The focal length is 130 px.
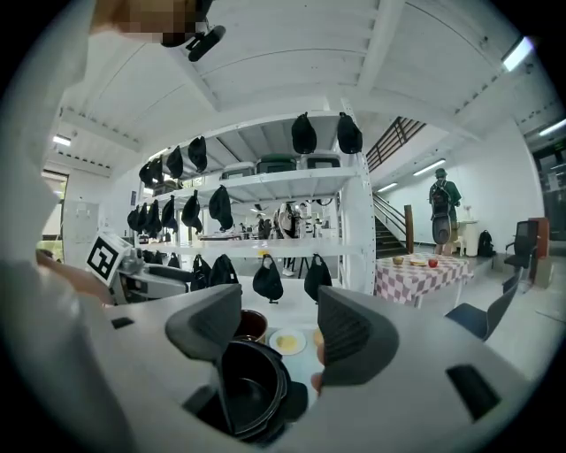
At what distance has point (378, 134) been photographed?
2852mm

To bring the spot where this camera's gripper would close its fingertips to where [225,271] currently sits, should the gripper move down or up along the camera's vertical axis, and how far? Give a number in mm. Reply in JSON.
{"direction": "down", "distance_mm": 225}

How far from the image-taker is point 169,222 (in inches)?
30.42

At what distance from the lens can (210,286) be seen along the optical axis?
2.261 ft

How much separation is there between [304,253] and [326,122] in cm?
86.8

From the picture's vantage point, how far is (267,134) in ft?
2.989

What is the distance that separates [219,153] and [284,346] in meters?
1.467

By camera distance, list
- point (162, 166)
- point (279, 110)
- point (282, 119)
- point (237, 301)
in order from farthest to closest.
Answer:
1. point (279, 110)
2. point (162, 166)
3. point (282, 119)
4. point (237, 301)

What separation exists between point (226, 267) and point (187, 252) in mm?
343

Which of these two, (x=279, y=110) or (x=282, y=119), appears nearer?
(x=282, y=119)

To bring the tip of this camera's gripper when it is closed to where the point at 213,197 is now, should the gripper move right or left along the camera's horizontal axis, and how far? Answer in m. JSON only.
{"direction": "left", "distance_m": 0.394}

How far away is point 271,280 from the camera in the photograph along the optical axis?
2.092ft

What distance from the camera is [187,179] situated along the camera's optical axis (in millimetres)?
1536

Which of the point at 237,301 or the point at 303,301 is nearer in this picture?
the point at 237,301

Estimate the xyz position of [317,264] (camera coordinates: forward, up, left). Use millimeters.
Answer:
(629, -203, -173)

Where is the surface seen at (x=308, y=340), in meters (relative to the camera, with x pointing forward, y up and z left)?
(0.456, -0.502, -0.112)

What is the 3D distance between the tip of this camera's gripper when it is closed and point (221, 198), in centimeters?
71.7

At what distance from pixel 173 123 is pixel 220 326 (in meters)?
2.749

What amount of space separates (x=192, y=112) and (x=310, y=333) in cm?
272.0

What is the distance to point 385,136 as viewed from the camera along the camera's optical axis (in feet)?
10.097

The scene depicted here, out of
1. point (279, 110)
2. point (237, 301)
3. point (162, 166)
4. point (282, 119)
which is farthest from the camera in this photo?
point (279, 110)

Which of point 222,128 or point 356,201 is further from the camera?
point 356,201

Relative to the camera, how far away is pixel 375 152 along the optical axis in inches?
149.55

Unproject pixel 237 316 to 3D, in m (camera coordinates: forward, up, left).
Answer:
(0.085, -0.070, 0.033)

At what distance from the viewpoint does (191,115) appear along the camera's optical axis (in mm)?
1418

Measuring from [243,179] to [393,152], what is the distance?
14.645ft

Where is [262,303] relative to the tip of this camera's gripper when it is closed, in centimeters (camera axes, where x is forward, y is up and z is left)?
(70.3, -49.2, 12.6)
